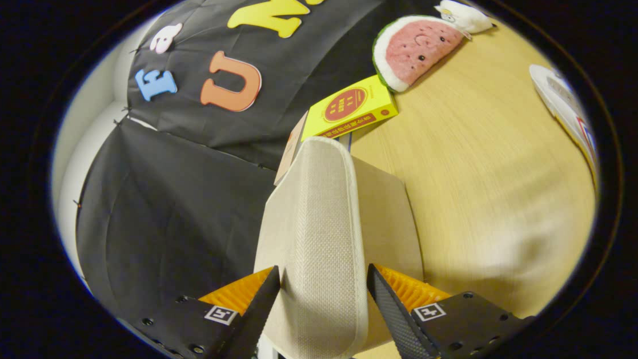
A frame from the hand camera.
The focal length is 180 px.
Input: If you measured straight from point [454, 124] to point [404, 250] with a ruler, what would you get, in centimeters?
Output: Approximately 24.0 cm
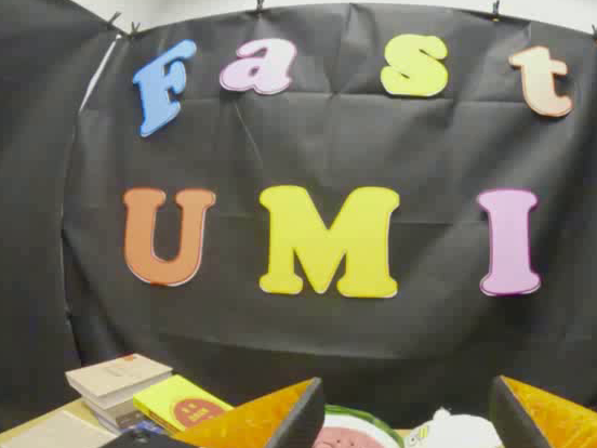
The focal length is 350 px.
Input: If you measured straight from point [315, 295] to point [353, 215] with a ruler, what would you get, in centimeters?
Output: Approximately 24.8 cm
